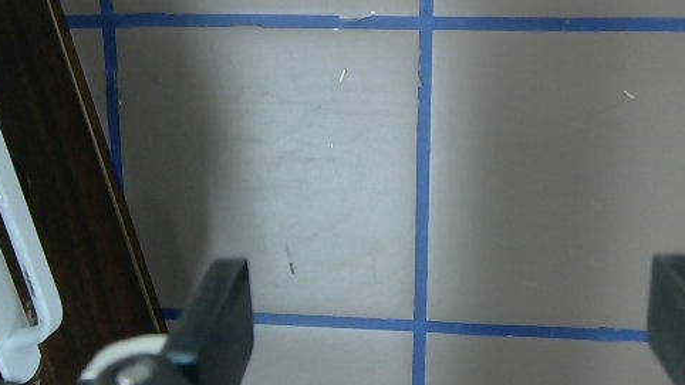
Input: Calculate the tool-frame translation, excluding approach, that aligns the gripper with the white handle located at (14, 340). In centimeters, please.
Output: left by 21.5, then down by 11.6
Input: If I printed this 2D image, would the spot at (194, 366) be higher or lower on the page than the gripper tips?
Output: lower
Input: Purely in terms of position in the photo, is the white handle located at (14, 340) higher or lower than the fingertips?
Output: lower
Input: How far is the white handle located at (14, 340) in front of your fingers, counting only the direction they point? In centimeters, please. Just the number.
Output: 15.9
